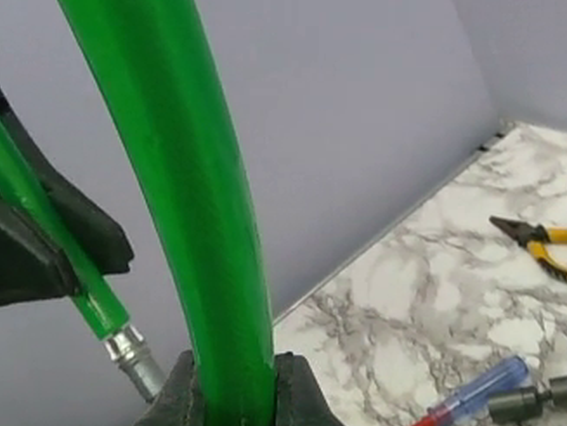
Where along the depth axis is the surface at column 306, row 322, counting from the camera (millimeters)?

815 mm

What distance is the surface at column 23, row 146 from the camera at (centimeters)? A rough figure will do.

23 cm

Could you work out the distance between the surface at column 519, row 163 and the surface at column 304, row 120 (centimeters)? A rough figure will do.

27 cm

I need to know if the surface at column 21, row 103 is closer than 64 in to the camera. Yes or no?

yes

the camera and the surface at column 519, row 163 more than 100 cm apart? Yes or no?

no

